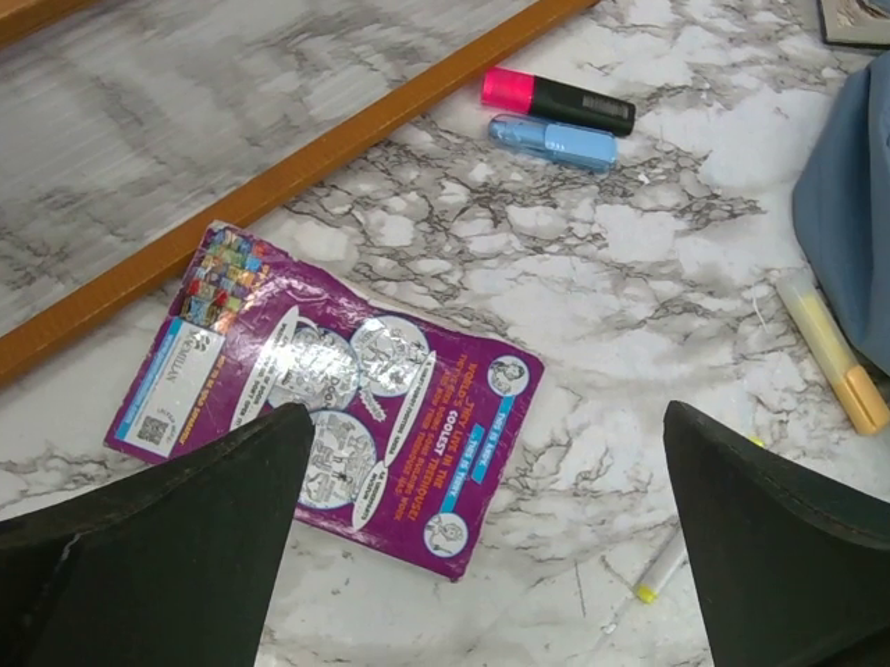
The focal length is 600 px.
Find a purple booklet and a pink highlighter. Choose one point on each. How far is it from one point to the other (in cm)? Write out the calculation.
Purple booklet: at (412, 389), depth ≈ 32.9 cm
Pink highlighter: at (515, 91), depth ≈ 39.0 cm
Difference in the image plane ≈ 19.7 cm
Depth difference = 39.0 - 32.9 = 6.1 cm
Straight-line distance = √(difference in the image plane² + depth difference²) = √(19.7² + 6.1²) = 20.6 cm
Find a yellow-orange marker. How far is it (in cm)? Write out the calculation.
Location: (854, 389)
Opposite edges: (785, 275), (878, 429)
Apparent span = √((878 - 785)² + (429 - 275)²) = 180 px
Physical span ≈ 11.7 cm
Distance = focal length · physical span / apparent span = 600 · 11.7 / 180 = 39.0 cm
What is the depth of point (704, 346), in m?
0.395
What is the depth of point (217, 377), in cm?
31.4
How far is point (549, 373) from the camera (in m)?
0.373
